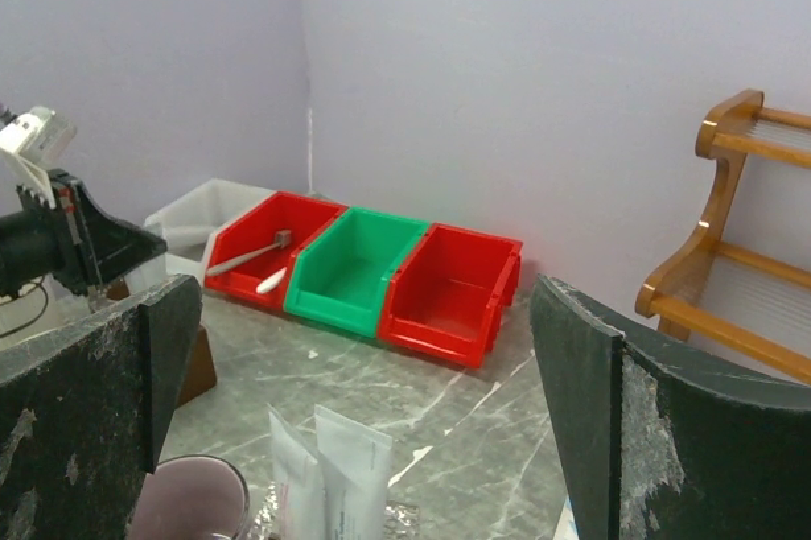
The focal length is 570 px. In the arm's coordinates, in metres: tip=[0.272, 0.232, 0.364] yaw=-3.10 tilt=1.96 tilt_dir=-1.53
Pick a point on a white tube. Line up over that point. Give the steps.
White tube: pixel (355, 448)
Going straight down, the gripper lands: below the image
Gap right in the image ≈ -0.009 m
Gap up in the image ≈ 0.097 m
Image right, in the arm's axes = (cos(yaw), sin(yaw)) = (cos(-3.10), sin(-3.10)) = (-0.999, -0.042)
Image up, in the arm's axes = (-sin(yaw), cos(yaw)) = (0.042, -0.999)
Move = gap right × image right + gap up × image up = -0.009 × (-0.999, -0.042) + 0.097 × (0.042, -0.999) = (0.013, -0.097) m
New position = tip + move = (0.272, 0.232) + (0.013, -0.097) = (0.285, 0.135) m
Length of the move = √(0.013² + (-0.097)²) = 0.098 m
Already lined up (within 0.02 m)? 0.098 ≥ 0.02, so no
